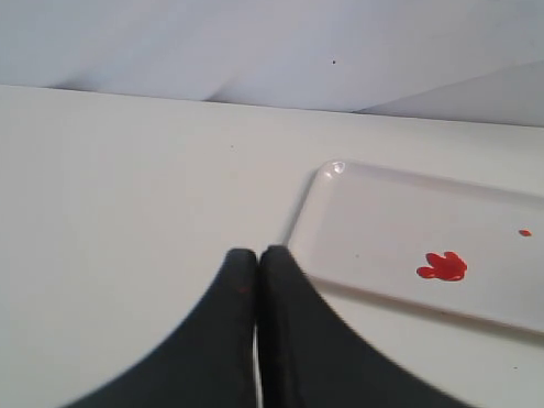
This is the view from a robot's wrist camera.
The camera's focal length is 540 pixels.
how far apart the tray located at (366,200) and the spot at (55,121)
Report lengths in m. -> 0.361 metres
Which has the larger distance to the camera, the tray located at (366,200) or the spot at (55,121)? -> the spot at (55,121)
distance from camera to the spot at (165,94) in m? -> 0.656 metres
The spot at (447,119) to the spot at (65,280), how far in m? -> 0.461 metres
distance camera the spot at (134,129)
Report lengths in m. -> 0.600 metres
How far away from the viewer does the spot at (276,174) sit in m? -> 0.535 metres
